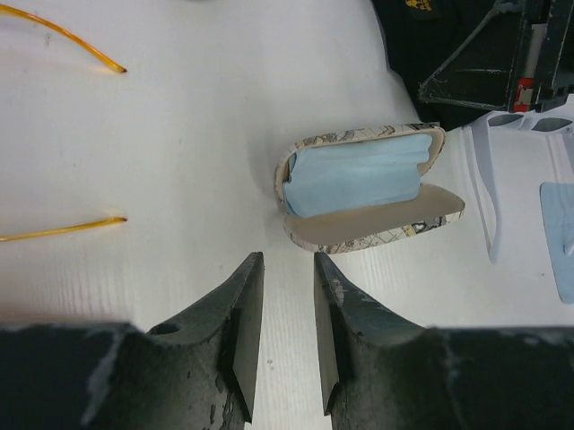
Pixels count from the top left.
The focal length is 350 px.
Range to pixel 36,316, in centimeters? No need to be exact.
Roughly 22 centimeters.
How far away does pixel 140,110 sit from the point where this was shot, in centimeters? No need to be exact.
26 centimeters.
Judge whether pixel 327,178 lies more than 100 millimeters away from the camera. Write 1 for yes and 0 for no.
1
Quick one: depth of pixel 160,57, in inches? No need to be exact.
Pixel 160,57 sits about 11 inches away.
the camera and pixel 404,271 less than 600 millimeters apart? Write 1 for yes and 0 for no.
1
